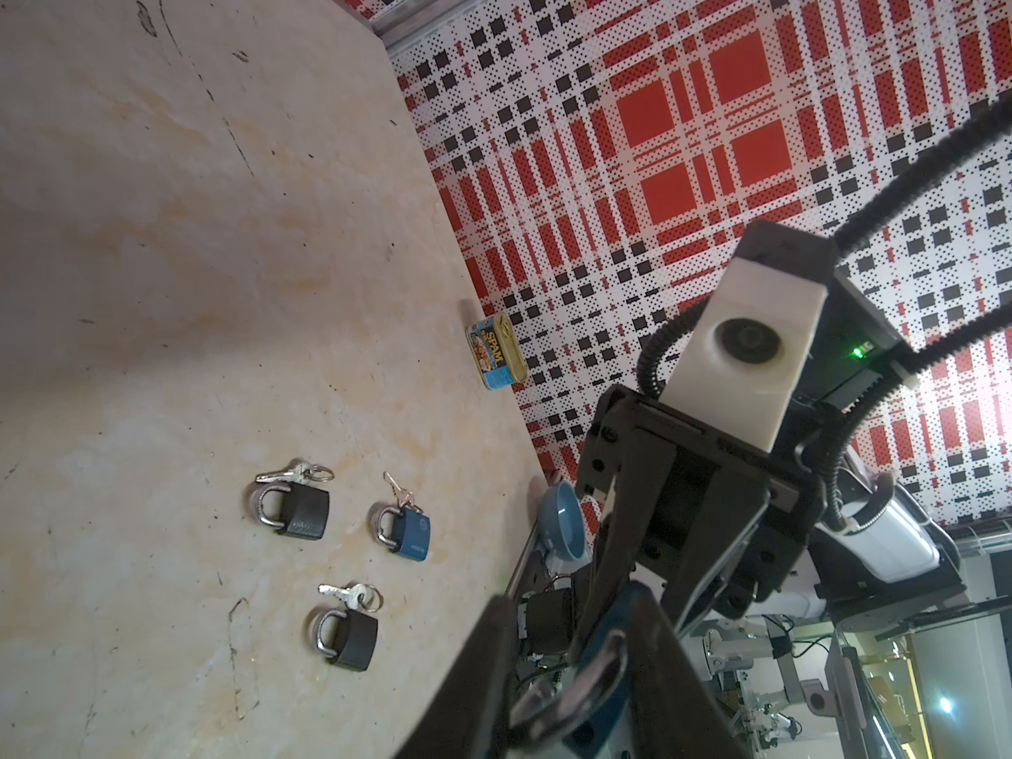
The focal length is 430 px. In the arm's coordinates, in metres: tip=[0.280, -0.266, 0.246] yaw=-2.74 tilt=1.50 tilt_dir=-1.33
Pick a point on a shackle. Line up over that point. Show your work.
Shackle: pixel (598, 684)
Where the gripper would land: left of the image
Error right in the image ≈ -0.008 m, after correcting for the viewing angle (in raw pixels, the point is right of the landing spot)
Error up in the image ≈ -0.015 m
Image right, in the arm's axes = (cos(yaw), sin(yaw)) = (cos(-2.74), sin(-2.74)) = (-0.920, -0.391)
Image up, in the arm's axes = (-sin(yaw), cos(yaw)) = (0.391, -0.920)
Move = error right × image right + error up × image up = -0.008 × (-0.920, -0.391) + (-0.015) × (0.391, -0.920) = (0.001, 0.017) m
Target = tip + move = (0.280, -0.266) + (0.001, 0.017) = (0.281, -0.249) m
Length of the move = √(0.001² + 0.017²) = 0.017 m
Lined up to begin with (within 0.02 m)? 0.017 < 0.02, so yes
